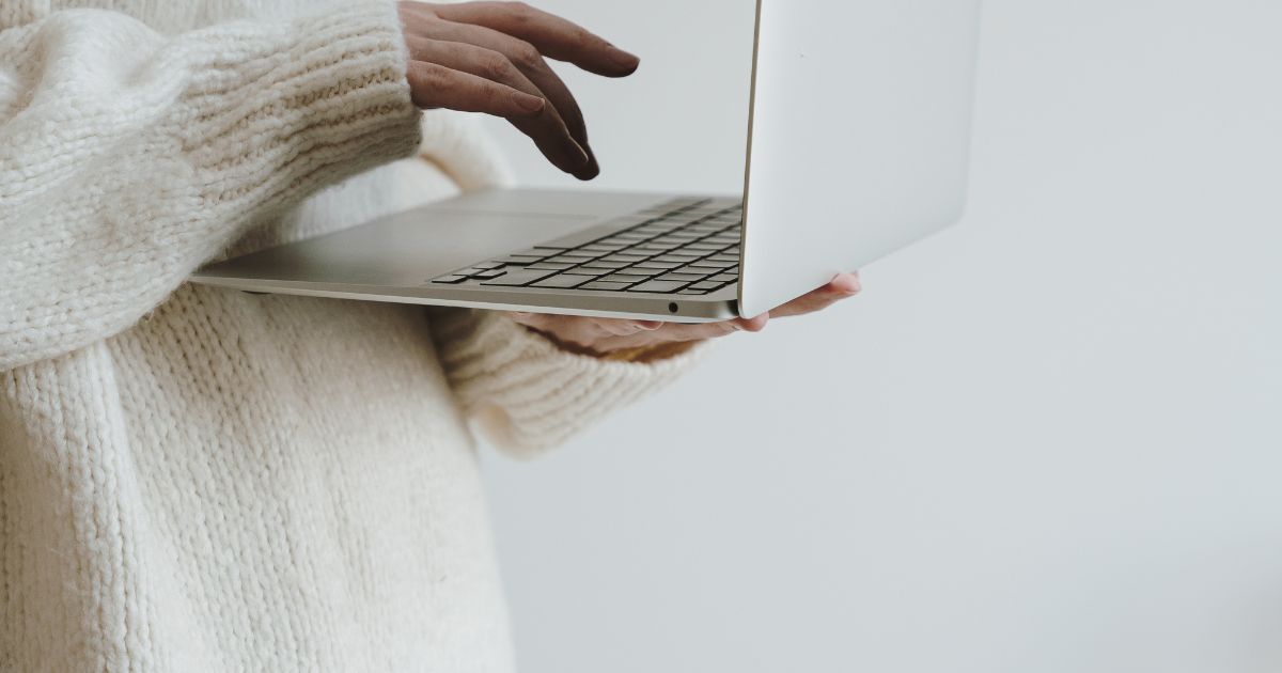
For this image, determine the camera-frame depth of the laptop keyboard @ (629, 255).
about 0.692m
